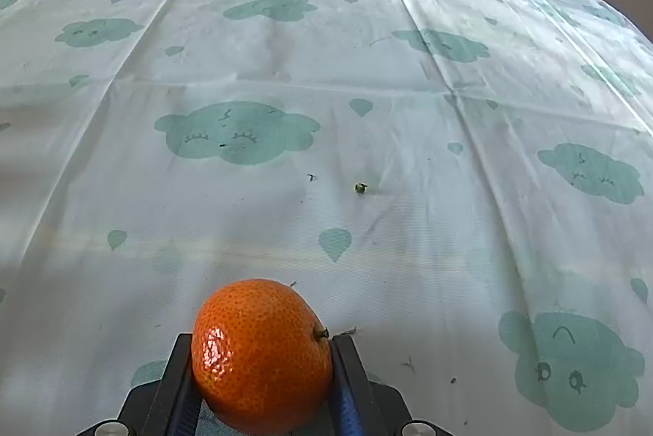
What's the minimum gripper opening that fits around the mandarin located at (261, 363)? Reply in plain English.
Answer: roughly 3.3 cm
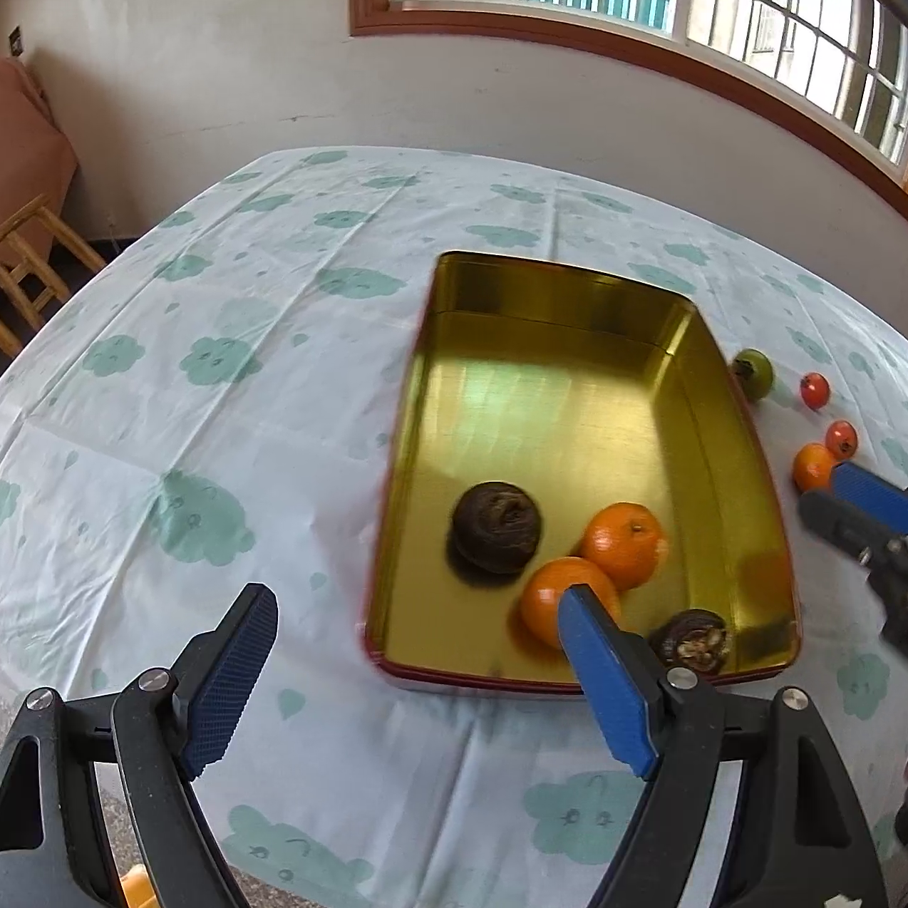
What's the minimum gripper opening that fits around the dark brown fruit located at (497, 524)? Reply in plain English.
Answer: roughly 3.7 cm
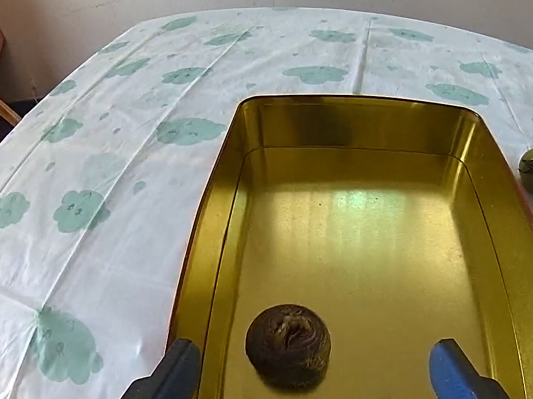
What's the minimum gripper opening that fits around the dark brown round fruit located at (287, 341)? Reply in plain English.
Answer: roughly 3.9 cm
